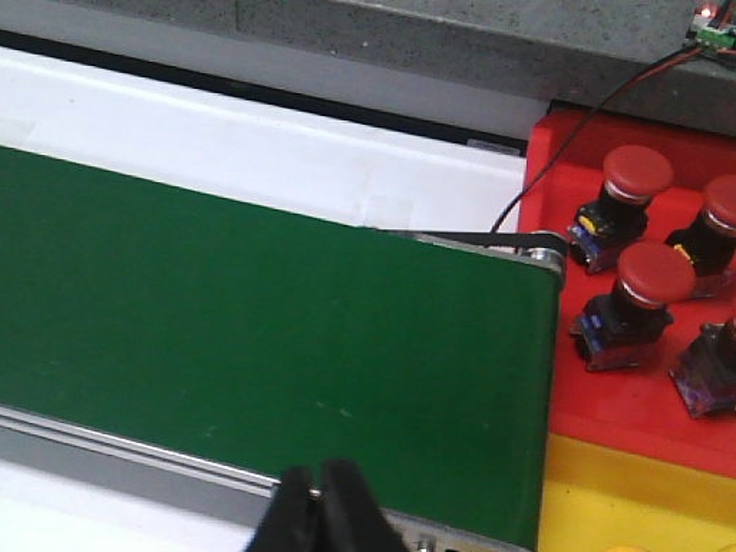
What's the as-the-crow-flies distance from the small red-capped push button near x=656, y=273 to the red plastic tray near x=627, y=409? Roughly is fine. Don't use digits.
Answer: three inches
